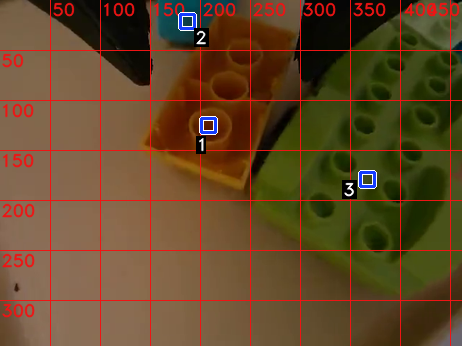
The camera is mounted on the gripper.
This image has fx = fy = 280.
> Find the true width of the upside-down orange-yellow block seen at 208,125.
1.2 inches
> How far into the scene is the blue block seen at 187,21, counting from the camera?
4.6 inches
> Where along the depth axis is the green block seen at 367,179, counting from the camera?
3.3 inches
